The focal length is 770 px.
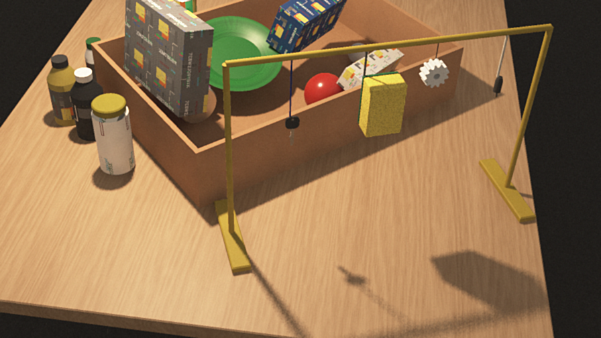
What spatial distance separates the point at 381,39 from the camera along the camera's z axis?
5.561 feet

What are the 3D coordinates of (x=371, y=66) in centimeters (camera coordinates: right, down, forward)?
(13.7, -20.0, 149.2)

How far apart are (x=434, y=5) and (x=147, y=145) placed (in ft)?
2.797

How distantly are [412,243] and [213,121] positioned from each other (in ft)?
1.548

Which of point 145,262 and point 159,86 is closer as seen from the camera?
point 145,262

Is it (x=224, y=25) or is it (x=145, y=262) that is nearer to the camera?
(x=145, y=262)

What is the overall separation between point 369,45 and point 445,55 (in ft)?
1.448

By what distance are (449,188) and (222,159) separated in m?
0.408

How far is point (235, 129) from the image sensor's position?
4.824 feet

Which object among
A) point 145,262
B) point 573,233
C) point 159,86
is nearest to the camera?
point 145,262

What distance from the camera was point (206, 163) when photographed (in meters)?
1.254

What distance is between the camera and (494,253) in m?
1.246

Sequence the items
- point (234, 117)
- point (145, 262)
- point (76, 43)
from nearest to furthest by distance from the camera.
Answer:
1. point (145, 262)
2. point (234, 117)
3. point (76, 43)

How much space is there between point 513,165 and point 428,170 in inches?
6.16

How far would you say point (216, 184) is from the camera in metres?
1.295

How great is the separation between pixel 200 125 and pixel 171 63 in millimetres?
191

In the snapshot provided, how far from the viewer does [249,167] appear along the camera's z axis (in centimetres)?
132.1

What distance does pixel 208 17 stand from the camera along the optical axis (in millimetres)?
1593

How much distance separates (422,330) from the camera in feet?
3.677

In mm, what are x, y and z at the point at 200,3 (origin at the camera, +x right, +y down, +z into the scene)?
(-240, -400, 1856)

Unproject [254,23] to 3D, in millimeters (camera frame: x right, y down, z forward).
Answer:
(-93, -295, 1563)

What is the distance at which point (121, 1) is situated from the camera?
6.063ft

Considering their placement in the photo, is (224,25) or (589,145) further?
(589,145)
